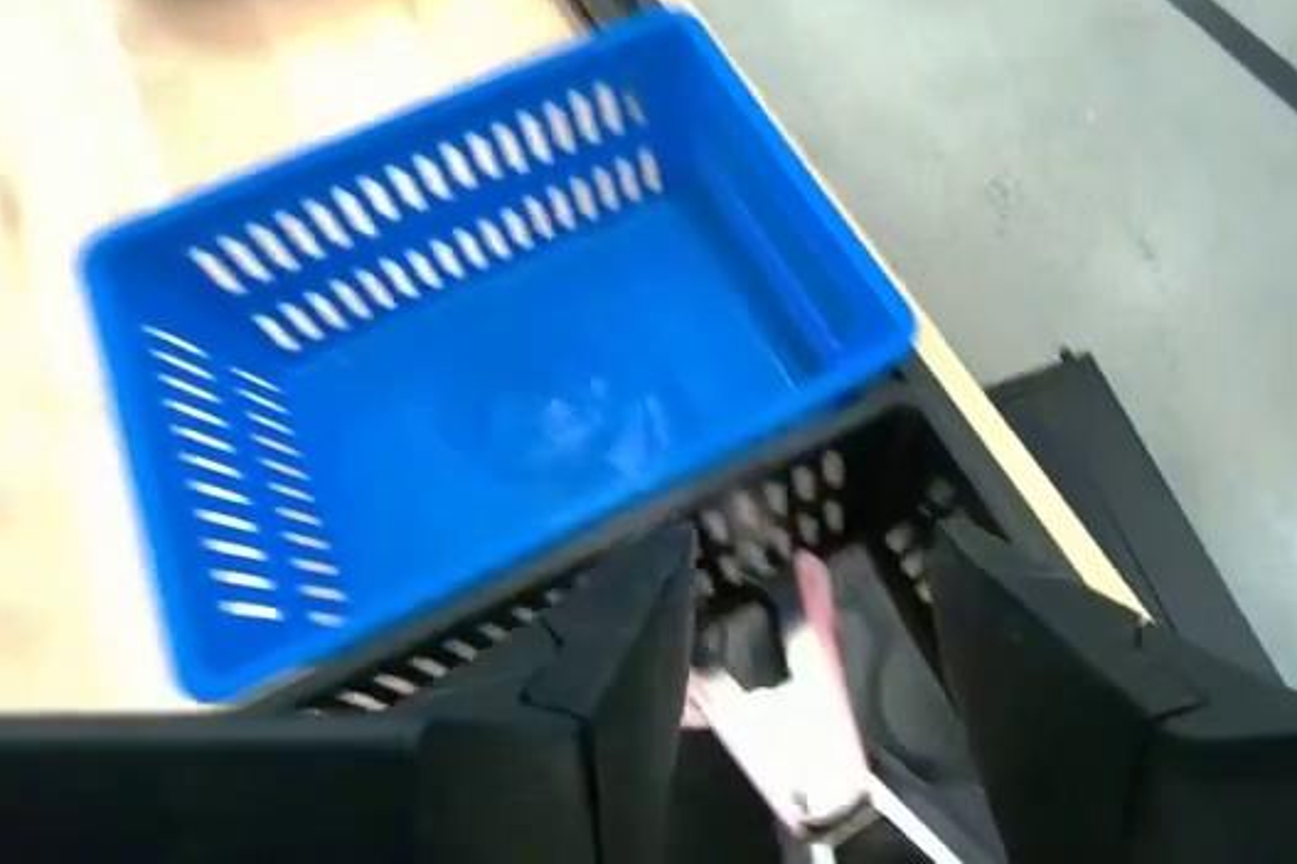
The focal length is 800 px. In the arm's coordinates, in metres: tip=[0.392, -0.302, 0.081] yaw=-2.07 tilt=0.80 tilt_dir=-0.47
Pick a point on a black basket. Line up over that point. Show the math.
Black basket: pixel (810, 493)
Where the gripper would land: (800, 654)
Offset right in the picture ≈ 0.002 m
Offset up in the picture ≈ 0.030 m
Picture right, in the arm's axes = (cos(yaw), sin(yaw)) = (cos(-2.07), sin(-2.07)) = (-0.479, -0.878)
Picture up, in the arm's axes = (-sin(yaw), cos(yaw)) = (0.878, -0.479)
Move = offset right × picture right + offset up × picture up = 0.002 × (-0.479, -0.878) + 0.030 × (0.878, -0.479) = (0.025, -0.016) m
Target = tip + move = (0.392, -0.302) + (0.025, -0.016) = (0.417, -0.318) m
Length of the move = √(0.025² + (-0.016)²) = 0.030 m
Lined up already (within 0.02 m)? 0.030 ≥ 0.02, so no
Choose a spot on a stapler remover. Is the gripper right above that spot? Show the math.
Stapler remover: pixel (791, 715)
Where the gripper would land: (800, 654)
Offset right in the picture ≈ -0.002 m
Offset up in the picture ≈ -0.013 m
Picture right, in the arm's axes = (cos(yaw), sin(yaw)) = (cos(-2.07), sin(-2.07)) = (-0.479, -0.878)
Picture up, in the arm's axes = (-sin(yaw), cos(yaw)) = (0.878, -0.479)
Move = offset right × picture right + offset up × picture up = -0.002 × (-0.479, -0.878) + (-0.013) × (0.878, -0.479) = (-0.010, 0.008) m
Target = tip + move = (0.392, -0.302) + (-0.010, 0.008) = (0.382, -0.294) m
Length of the move = √((-0.010)² + 0.008²) = 0.013 m
Lined up (within 0.02 m)? 0.013 < 0.02, so yes
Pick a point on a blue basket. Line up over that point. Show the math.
Blue basket: pixel (456, 348)
Where the gripper would land: (800, 654)
Offset right in the picture ≈ -0.095 m
Offset up in the picture ≈ 0.084 m
Picture right, in the arm's axes = (cos(yaw), sin(yaw)) = (cos(-2.07), sin(-2.07)) = (-0.479, -0.878)
Picture up, in the arm's axes = (-sin(yaw), cos(yaw)) = (0.878, -0.479)
Move = offset right × picture right + offset up × picture up = -0.095 × (-0.479, -0.878) + 0.084 × (0.878, -0.479) = (0.119, 0.043) m
Target = tip + move = (0.392, -0.302) + (0.119, 0.043) = (0.511, -0.259) m
Length of the move = √(0.119² + 0.043²) = 0.127 m
Lined up already (within 0.02 m)? 0.127 ≥ 0.02, so no
